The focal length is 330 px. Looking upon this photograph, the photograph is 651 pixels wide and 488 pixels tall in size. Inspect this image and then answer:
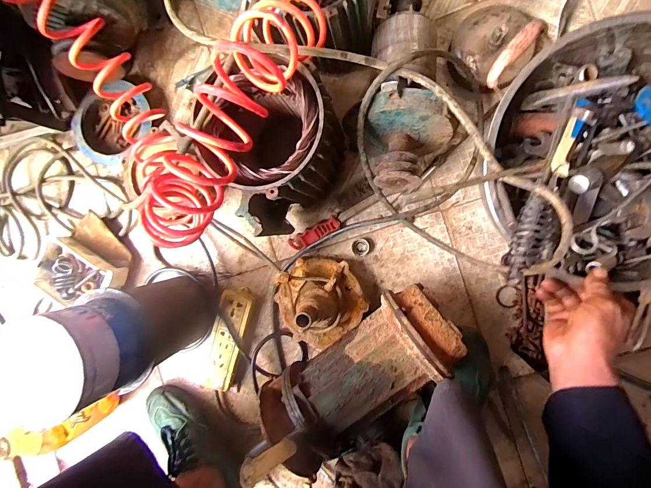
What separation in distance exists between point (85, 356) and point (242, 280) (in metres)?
0.291

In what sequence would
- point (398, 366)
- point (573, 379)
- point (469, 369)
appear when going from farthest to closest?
point (469, 369) > point (398, 366) > point (573, 379)

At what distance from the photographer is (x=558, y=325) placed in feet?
1.309

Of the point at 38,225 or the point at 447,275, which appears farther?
the point at 38,225

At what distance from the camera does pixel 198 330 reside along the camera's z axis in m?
0.577

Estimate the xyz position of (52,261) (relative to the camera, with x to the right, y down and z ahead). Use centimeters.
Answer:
(-52.7, 3.4, 63.9)

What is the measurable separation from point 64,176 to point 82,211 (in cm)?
7.7

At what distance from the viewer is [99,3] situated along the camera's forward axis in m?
0.507

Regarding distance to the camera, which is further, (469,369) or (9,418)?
(9,418)

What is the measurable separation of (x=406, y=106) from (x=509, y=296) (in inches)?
13.94

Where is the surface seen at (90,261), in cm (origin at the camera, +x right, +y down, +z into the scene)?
(-44.4, 3.2, 62.6)

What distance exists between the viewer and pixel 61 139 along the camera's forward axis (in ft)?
2.194

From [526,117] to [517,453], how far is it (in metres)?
0.546

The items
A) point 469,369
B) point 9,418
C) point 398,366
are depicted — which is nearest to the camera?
point 398,366

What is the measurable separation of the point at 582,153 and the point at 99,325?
625mm

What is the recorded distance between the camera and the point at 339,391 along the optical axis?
1.528 ft

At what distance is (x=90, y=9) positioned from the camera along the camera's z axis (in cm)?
51.0

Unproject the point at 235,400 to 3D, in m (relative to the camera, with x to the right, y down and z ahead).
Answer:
(-0.174, 0.302, 0.641)

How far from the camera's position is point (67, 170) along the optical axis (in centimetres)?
66.8

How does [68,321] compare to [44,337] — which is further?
[44,337]

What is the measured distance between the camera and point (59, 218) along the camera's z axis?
0.673m

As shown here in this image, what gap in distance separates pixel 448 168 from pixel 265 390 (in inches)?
18.65

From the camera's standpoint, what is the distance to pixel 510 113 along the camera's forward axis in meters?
0.448
